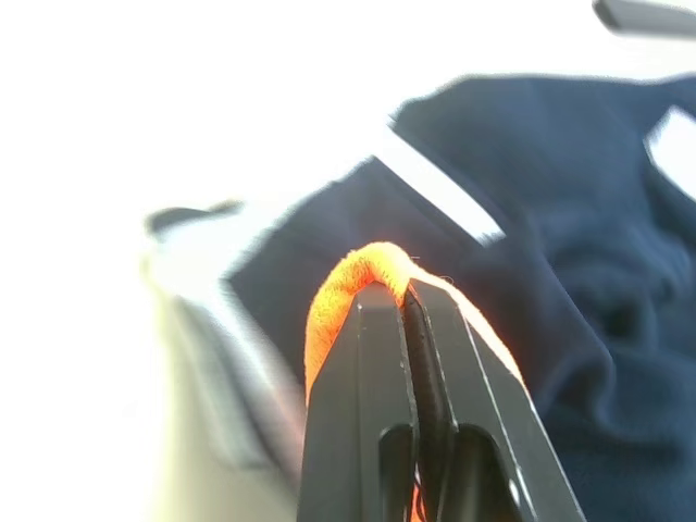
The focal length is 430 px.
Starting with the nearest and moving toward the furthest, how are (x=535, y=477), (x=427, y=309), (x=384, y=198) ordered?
(x=535, y=477)
(x=427, y=309)
(x=384, y=198)

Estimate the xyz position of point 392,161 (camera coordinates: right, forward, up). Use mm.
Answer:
(19, 186, 44)

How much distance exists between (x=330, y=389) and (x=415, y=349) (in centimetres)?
1.7

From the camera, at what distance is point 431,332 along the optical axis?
0.230 feet

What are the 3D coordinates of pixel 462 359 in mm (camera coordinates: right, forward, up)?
(18, 66, -15)

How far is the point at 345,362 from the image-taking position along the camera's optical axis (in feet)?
0.22

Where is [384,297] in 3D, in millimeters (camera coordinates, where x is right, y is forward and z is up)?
(7, 81, -7)

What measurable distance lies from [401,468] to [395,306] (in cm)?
2.9

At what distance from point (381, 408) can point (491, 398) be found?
0.052 ft

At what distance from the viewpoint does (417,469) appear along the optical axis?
0.06 metres

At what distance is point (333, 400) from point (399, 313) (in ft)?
0.07

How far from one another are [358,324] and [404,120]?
0.16 m

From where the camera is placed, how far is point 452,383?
0.06 metres

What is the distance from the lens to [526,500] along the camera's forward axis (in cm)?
5.1

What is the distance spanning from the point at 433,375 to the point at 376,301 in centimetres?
1.9

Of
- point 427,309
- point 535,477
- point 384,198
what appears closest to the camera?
point 535,477

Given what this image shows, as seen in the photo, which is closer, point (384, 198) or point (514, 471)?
point (514, 471)

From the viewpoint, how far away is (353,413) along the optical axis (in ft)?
0.19

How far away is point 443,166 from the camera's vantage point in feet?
0.60

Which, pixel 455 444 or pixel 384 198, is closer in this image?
pixel 455 444

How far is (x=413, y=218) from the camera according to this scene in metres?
0.17

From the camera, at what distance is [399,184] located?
17.7cm
